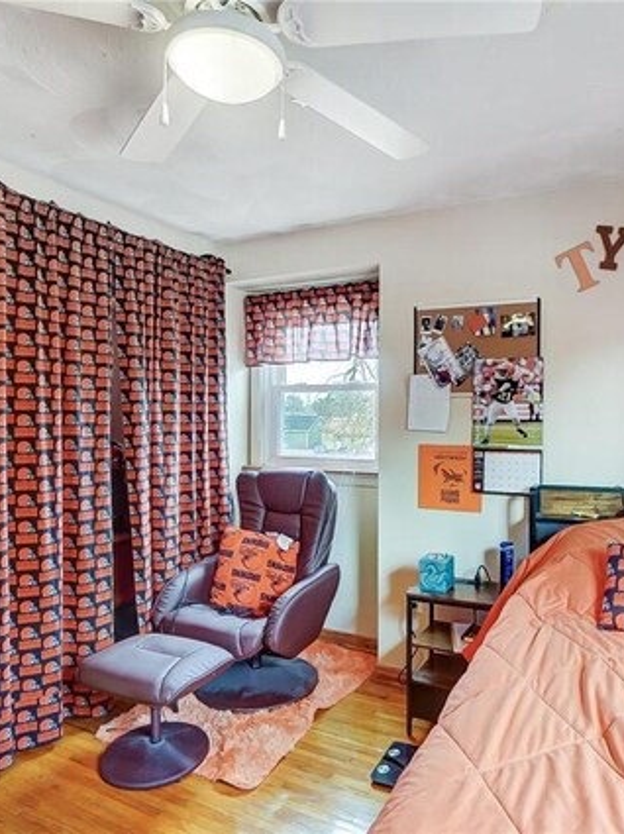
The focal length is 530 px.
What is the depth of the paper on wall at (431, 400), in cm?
271.1
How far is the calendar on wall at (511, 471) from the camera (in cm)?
254.7
